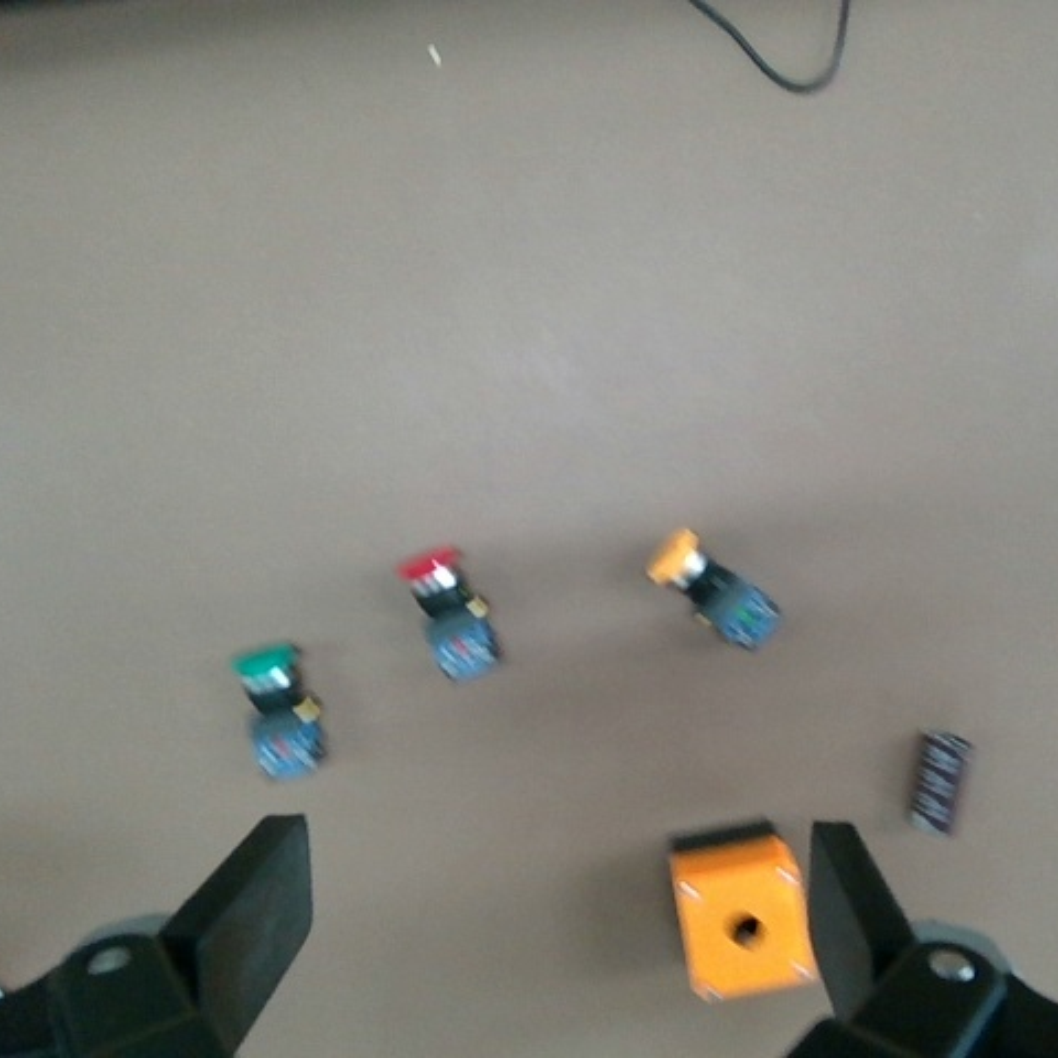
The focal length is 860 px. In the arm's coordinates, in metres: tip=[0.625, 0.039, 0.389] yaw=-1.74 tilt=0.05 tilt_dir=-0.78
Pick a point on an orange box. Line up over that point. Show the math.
Orange box: pixel (739, 893)
Where the gripper would land: (586, 578)
Error right in the image ≈ 0.090 m
Error up in the image ≈ -0.189 m
Image right, in the arm's axes = (cos(yaw), sin(yaw)) = (cos(-1.74), sin(-1.74)) = (-0.168, -0.986)
Image up, in the arm's axes = (-sin(yaw), cos(yaw)) = (0.986, -0.168)
Move = error right × image right + error up × image up = 0.090 × (-0.168, -0.986) + (-0.189) × (0.986, -0.168) = (-0.201, -0.057) m
New position = tip + move = (0.625, 0.039) + (-0.201, -0.057) = (0.424, -0.018) m
Distance to move = √((-0.201)² + (-0.057)²) = 0.209 m
Lined up already (within 0.02 m)? 0.209 ≥ 0.02, so no
